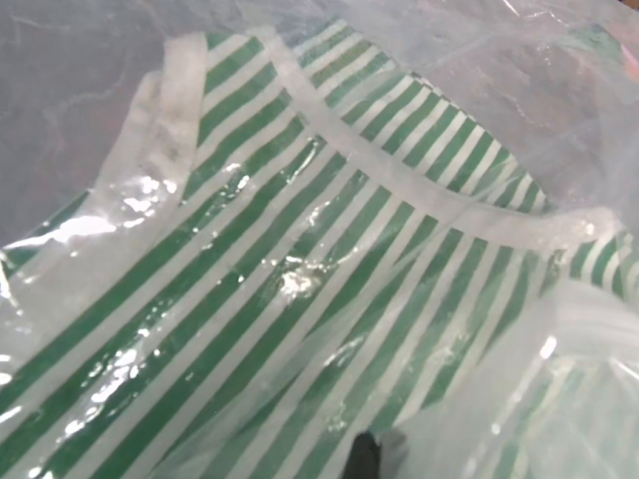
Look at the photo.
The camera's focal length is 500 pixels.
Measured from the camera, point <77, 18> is 0.215 m away.
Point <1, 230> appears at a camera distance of 0.184 m.
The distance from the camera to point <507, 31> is 0.279 m.
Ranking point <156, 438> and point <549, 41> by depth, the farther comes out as point <549, 41>.
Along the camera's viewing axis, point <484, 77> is 0.260 m out.
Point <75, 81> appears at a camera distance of 0.206 m.
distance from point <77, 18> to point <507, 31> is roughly 0.227 m
